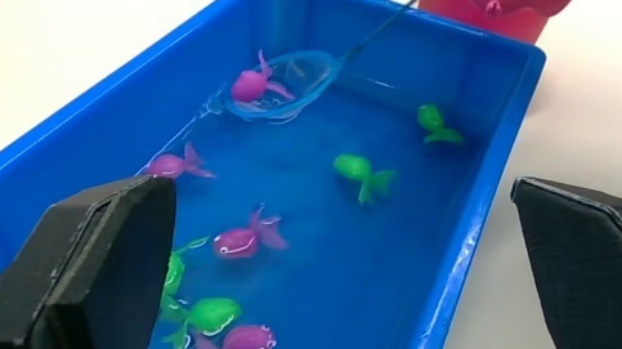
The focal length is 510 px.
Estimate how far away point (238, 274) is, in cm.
25.0
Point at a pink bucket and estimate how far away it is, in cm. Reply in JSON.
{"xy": [510, 1], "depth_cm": 32.3}
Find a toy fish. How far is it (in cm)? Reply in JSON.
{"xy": [247, 343], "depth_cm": 21.5}
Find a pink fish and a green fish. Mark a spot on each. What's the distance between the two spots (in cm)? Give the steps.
Pink fish: at (238, 241), depth ~ 25.9 cm
Green fish: at (353, 166), depth ~ 30.3 cm
Difference across the image ~ 7.5 cm
Depth difference = 30.3 - 25.9 = 4.4 cm
Distance = sqrt(difference across the image**2 + depth difference**2) = sqrt(7.5**2 + 4.4**2) = 8.7 cm
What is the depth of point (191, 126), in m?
0.302
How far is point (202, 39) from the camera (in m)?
0.285
